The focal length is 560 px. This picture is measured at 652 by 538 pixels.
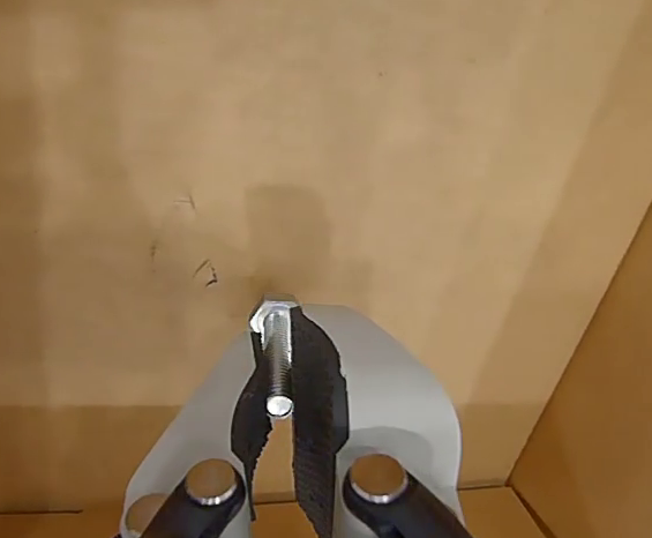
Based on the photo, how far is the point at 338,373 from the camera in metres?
0.102

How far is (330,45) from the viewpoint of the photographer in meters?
0.132

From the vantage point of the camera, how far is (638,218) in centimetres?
17.6

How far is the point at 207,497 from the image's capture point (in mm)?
80

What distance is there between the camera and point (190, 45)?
0.124 meters

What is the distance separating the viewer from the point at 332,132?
0.462 feet

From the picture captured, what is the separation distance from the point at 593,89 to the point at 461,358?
3.48 inches

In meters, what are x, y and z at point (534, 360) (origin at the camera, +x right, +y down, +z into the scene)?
(0.072, 0.032, 0.194)

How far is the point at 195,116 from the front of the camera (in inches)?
5.14

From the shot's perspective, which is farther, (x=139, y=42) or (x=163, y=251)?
(x=163, y=251)

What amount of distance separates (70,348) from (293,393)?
6.6 cm

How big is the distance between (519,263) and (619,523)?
9.5cm

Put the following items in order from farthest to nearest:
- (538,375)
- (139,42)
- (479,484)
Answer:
(479,484)
(538,375)
(139,42)

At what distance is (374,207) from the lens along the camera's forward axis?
15.3 centimetres

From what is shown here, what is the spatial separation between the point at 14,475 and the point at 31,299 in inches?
2.45

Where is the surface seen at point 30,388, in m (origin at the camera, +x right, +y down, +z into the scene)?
(-0.083, 0.033, 0.150)

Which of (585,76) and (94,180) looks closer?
(94,180)

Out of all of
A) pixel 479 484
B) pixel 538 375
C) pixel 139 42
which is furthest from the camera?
pixel 479 484

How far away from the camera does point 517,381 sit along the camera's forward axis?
7.72 inches

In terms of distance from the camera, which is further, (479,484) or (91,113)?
(479,484)

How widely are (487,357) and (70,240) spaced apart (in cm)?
13.2

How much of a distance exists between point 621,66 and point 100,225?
141mm

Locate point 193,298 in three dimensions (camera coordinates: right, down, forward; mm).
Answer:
(-38, 8, 151)
